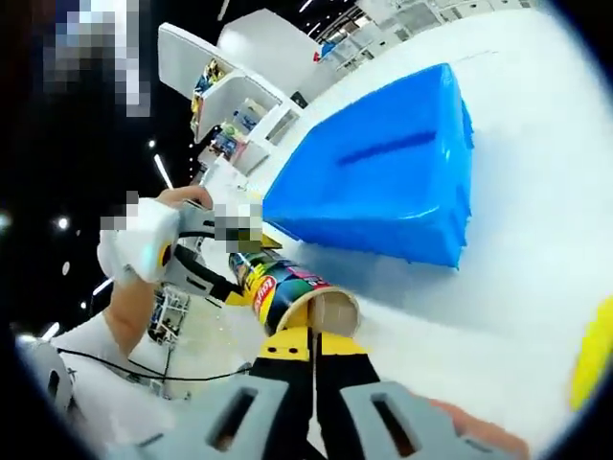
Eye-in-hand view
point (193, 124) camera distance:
44.8 in
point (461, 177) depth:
3.8 in
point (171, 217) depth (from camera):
5.2 in
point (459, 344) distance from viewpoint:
3.3 in
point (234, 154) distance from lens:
44.3 in
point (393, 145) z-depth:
8.9 in
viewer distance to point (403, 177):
7.4 in
